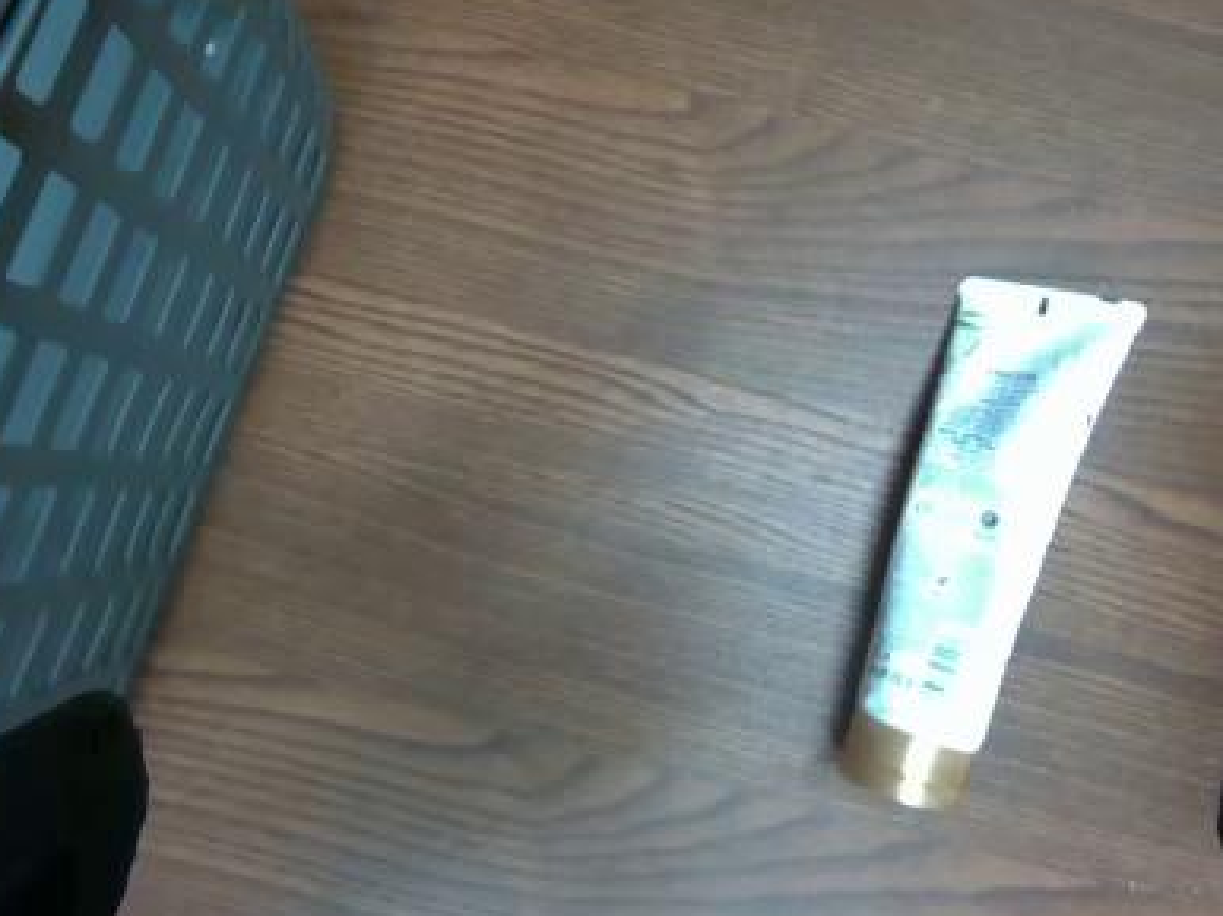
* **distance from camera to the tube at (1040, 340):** 16.7 inches
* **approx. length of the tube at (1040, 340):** 8.5 inches
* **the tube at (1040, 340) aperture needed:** 2.2 inches
